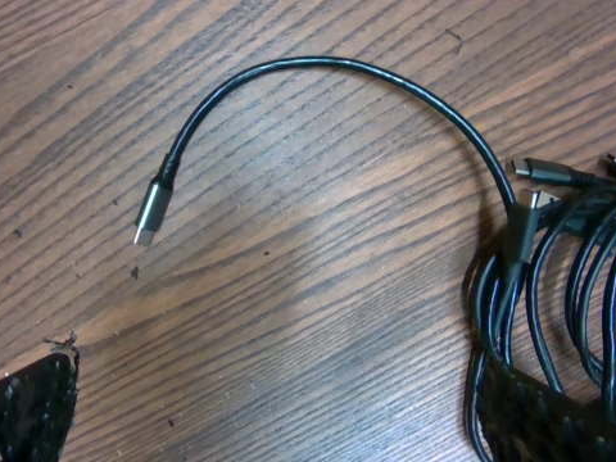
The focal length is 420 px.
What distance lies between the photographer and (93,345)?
0.192 meters

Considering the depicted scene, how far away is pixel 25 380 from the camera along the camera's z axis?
7.5cm

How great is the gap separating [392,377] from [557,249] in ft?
0.346

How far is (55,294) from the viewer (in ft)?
0.619

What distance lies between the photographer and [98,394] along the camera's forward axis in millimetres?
193

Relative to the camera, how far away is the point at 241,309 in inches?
7.84

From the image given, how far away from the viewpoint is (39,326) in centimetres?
18.8

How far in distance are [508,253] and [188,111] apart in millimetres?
162

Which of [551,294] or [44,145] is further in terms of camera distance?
[551,294]

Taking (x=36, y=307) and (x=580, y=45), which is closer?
(x=36, y=307)

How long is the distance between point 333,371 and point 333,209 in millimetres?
79

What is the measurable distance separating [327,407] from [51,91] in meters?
0.200

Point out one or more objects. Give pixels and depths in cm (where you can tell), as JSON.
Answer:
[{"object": "silver-tipped plug", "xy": [149, 213], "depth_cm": 19.1}, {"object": "cables", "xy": [498, 295]}]

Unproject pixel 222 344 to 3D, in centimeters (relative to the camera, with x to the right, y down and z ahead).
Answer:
(-4.1, 5.5, 19.9)

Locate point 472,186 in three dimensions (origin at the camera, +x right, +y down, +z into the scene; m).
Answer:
(0.081, -0.022, 0.210)

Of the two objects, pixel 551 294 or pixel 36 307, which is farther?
pixel 551 294

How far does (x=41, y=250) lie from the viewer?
0.187 metres

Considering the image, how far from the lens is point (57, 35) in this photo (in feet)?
0.604
